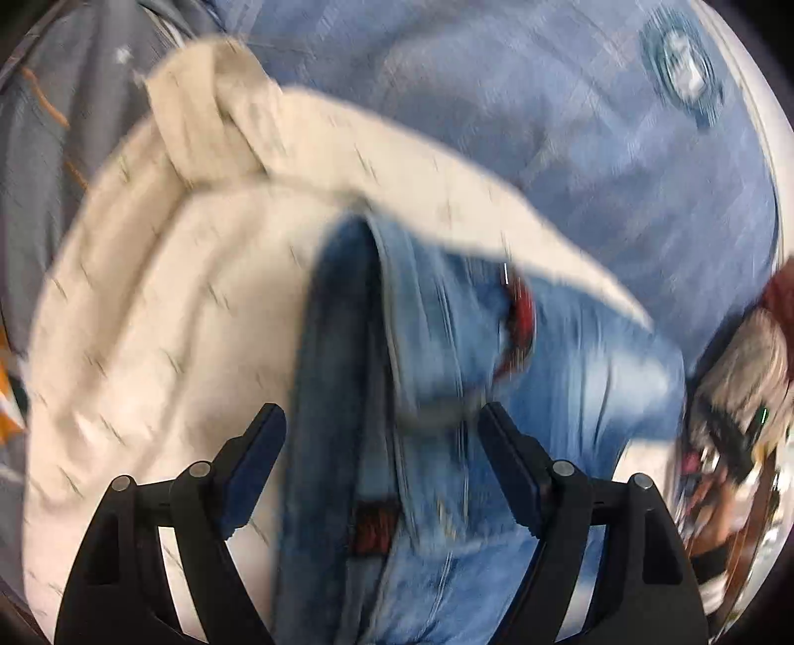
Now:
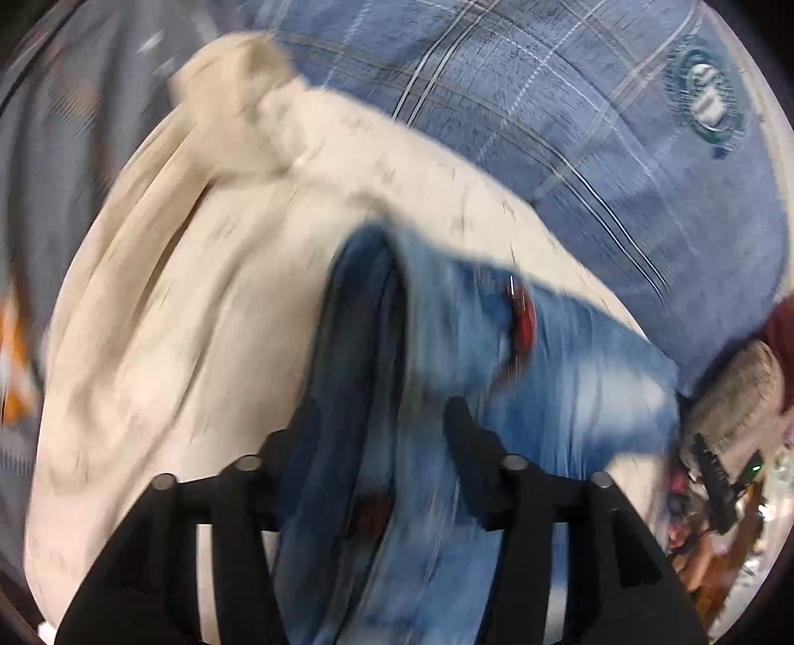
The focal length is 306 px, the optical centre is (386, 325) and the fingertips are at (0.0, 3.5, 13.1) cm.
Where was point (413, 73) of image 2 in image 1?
[386, 66]
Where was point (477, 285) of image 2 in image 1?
[470, 276]
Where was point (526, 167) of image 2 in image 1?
[509, 151]
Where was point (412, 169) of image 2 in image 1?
[393, 161]
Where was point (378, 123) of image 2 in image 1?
[354, 118]
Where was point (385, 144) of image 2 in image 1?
[363, 138]
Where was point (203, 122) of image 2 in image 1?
[174, 130]
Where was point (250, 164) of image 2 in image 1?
[224, 168]
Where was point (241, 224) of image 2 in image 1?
[219, 228]
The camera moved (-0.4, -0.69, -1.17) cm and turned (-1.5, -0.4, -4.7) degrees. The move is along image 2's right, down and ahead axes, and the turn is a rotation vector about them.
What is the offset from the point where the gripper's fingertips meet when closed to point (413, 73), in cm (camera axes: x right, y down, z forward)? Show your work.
Same point in image 1: (386, 66)
Lens distortion: too large to triangulate
Depth ≈ 20.1 cm
Right of the camera ≈ 2.4 cm
Down from the camera ≈ -22.2 cm
Offset = (right, down, depth) - fingertips = (2.4, -22.2, 20.1) - (0.0, 3.5, 13.1) = (2.4, -25.7, 7.0) cm
Between the fingers? no
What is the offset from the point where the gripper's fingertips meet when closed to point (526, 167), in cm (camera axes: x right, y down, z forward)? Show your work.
Same point in image 1: (509, 151)
Lens distortion: too large to triangulate
Depth ≈ 25.4 cm
Right of the camera ≈ 14.1 cm
Down from the camera ≈ -15.9 cm
Offset = (right, down, depth) - fingertips = (14.1, -15.9, 25.4) - (0.0, 3.5, 13.1) = (14.1, -19.4, 12.3) cm
Between the fingers? no
